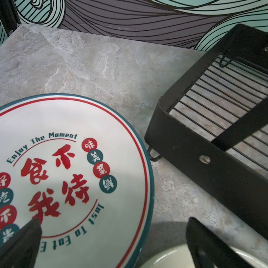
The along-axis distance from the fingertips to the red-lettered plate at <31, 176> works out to 6.1 cm.
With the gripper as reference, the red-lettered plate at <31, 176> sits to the left.
